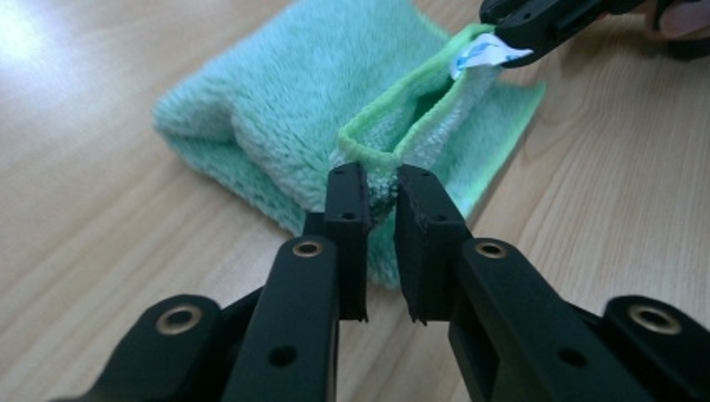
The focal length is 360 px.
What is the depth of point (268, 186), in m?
0.142
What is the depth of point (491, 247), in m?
0.073
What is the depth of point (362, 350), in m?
0.117
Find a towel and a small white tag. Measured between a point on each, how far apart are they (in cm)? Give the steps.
Towel: pixel (332, 91), depth ≈ 14.7 cm
Small white tag: pixel (486, 52), depth ≈ 12.9 cm
Difference across the image ≈ 5.7 cm
Depth difference = 14.7 - 12.9 = 1.8 cm
Total distance = √(difference across the image² + depth difference²) = √(5.7² + 1.8²) = 6.0 cm
